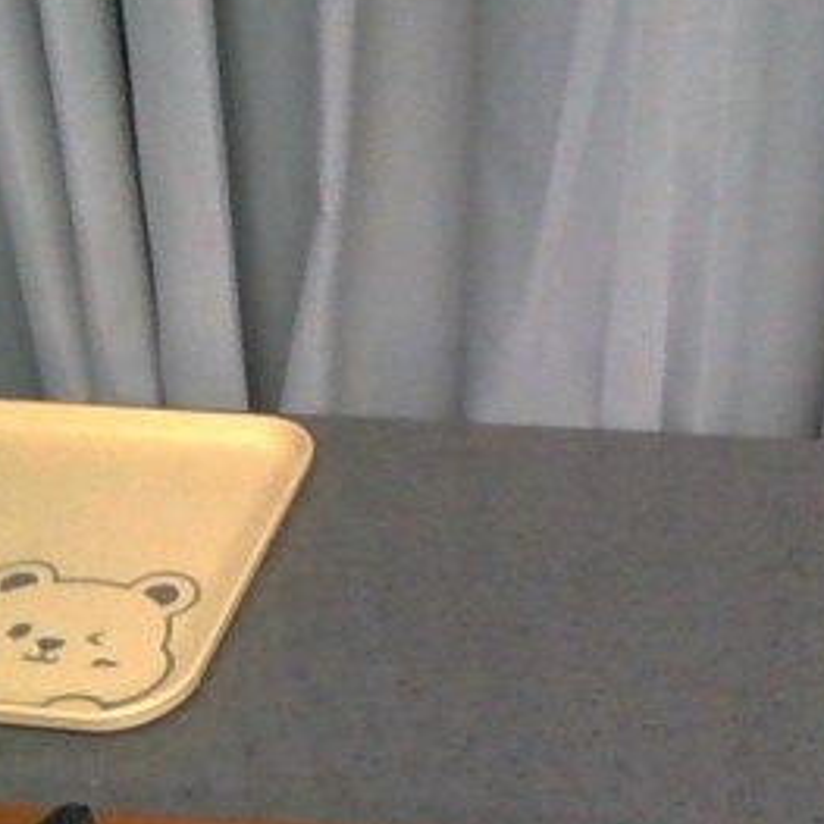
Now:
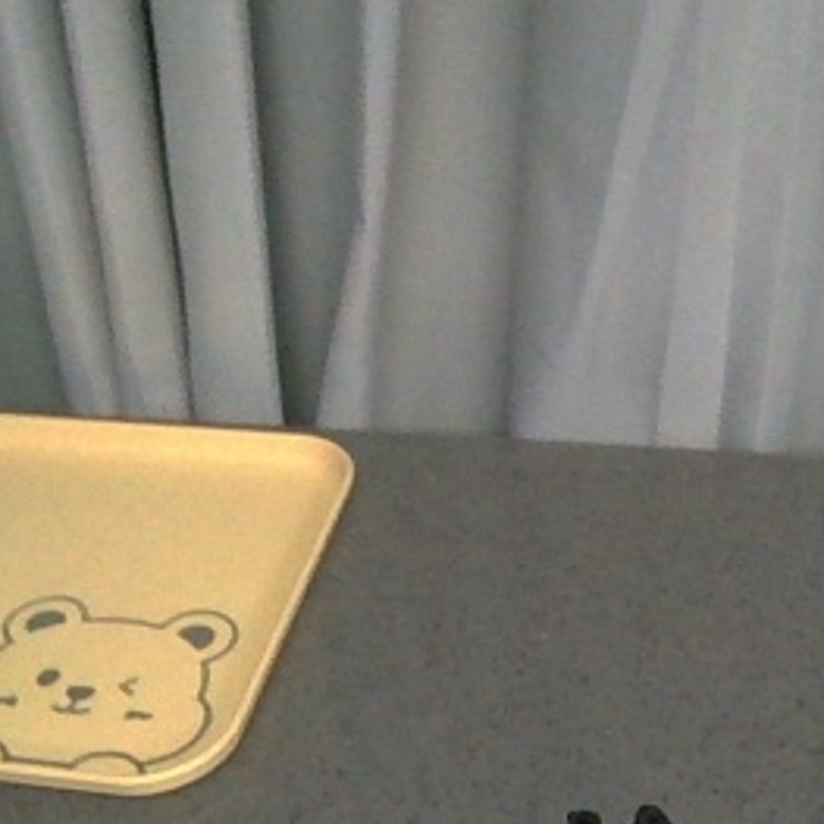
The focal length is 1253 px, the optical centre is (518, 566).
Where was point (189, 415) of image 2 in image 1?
[159, 399]
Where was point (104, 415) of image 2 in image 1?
[78, 399]
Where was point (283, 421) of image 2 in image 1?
[248, 404]
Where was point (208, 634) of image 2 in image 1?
[172, 593]
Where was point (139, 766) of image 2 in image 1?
[104, 706]
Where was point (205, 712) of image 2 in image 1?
[167, 660]
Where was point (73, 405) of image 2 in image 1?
[48, 390]
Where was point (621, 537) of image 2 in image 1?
[566, 508]
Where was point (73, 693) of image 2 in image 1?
[43, 645]
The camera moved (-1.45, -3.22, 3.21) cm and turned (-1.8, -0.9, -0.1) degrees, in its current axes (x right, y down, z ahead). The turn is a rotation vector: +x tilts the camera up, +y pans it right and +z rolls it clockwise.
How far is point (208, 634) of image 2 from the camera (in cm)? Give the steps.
Match in image 1: (172, 593)
Lens distortion: small
With the camera's turn undone = (172, 593) rotated by (1.8, 0.9, 0.1) degrees = (193, 553)
Disparity in y = 553 − 634 = -81 px
Pixels from centre = 553 − 566 = -13 px
Depth = (focal length × move down − pixels from centre × move ahead) ÷ disparity = (1253 × (-3.22) − (-13) × 3.21) ÷ (-81) = (-4034.66 − (-41.73)) ÷ (-81) = -3992.93 ÷ (-81) = 49.3 cm
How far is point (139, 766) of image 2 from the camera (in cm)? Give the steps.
Match in image 1: (104, 706)
Lens distortion: small
With the camera's turn undone = (104, 706) rotated by (1.8, 0.9, 0.1) degrees = (127, 665)
Disparity in y = 665 − 766 = -101 px
Pixels from centre = 665 − 566 = 99 px
Depth = (focal length × move down − pixels from centre × move ahead) ÷ disparity = (1253 × (-3.22) − 99 × 3.21) ÷ (-101) = (-4034.66 − 317.79) ÷ (-101) = -4352.45 ÷ (-101) = 43.1 cm
